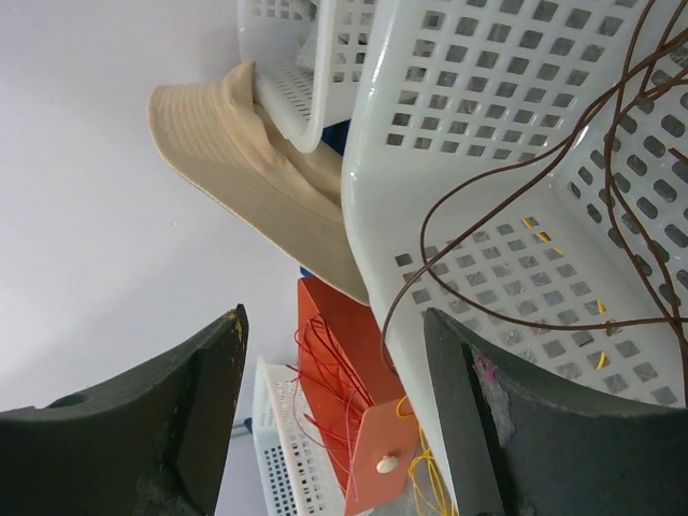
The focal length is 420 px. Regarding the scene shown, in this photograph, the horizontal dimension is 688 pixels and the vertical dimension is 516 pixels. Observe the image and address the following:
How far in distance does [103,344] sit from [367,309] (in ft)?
1.650

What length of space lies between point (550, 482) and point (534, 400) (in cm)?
1.2

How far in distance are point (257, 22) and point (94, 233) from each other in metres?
0.347

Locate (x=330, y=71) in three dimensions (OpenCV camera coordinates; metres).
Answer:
(-0.006, -0.103, 0.230)

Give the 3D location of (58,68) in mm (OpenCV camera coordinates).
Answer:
(-288, -194, 422)

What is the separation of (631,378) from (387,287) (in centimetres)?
10.4

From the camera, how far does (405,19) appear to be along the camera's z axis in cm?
15.6

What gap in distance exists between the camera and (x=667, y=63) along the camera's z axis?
0.521ft

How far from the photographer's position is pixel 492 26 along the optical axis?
0.527 ft

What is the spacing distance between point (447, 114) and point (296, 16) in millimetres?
311

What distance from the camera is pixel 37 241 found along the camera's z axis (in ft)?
1.759

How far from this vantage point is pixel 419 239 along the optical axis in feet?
0.669

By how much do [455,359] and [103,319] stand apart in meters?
0.686

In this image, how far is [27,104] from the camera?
0.433 meters

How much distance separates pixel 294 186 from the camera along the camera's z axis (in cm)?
35.1

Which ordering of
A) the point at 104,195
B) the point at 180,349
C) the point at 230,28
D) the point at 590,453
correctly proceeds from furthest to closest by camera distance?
1. the point at 104,195
2. the point at 230,28
3. the point at 180,349
4. the point at 590,453

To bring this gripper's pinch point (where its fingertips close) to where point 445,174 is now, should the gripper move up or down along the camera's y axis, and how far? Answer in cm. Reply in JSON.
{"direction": "up", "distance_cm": 6.3}

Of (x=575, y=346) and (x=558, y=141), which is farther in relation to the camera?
(x=558, y=141)

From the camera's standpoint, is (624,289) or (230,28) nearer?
(624,289)

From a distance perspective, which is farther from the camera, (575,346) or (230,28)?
(230,28)

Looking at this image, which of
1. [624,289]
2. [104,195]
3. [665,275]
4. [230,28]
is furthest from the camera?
[104,195]

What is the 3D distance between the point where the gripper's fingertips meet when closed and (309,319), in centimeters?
36.9

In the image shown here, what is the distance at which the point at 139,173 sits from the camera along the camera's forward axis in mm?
522

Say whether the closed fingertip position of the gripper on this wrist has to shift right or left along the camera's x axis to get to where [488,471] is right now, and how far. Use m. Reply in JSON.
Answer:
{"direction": "right", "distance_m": 0.033}

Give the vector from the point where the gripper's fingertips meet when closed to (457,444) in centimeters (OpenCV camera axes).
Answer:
(3.2, 2.8, -3.9)

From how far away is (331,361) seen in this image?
1.883 ft

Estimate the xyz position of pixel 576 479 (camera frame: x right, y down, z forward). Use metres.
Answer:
(0.033, 0.031, 0.058)
